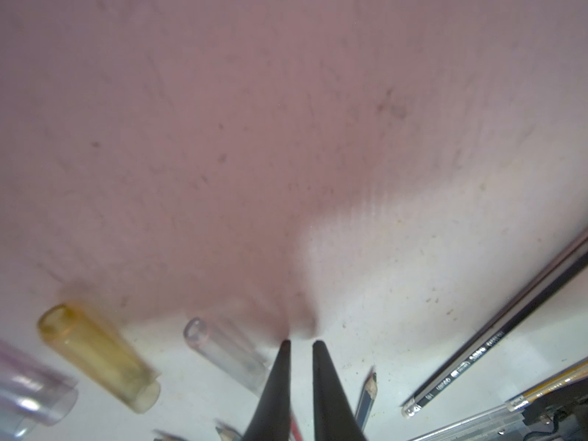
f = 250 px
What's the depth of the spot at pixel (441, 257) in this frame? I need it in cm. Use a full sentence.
The z-distance from the camera to the spot at pixel (441, 257) is 8.8 cm.
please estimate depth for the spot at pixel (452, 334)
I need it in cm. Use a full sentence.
The camera sees the spot at pixel (452, 334) at a depth of 12.8 cm.
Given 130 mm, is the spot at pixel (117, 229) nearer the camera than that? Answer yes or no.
Yes
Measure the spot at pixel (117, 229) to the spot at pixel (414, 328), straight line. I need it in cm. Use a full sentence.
The estimated distance from the spot at pixel (414, 328) to the spot at pixel (117, 229) is 12.1 cm.
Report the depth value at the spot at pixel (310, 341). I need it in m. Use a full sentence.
The spot at pixel (310, 341) sits 0.102 m from the camera.
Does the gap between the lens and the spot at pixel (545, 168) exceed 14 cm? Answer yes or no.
No
